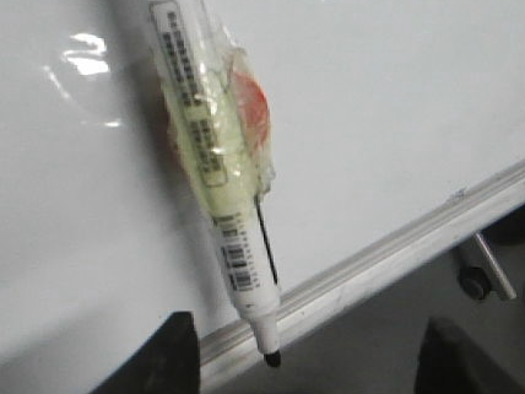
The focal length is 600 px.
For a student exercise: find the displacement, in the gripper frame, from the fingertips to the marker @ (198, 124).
2.8 cm to the left / 3.3 cm up / 5.0 cm forward

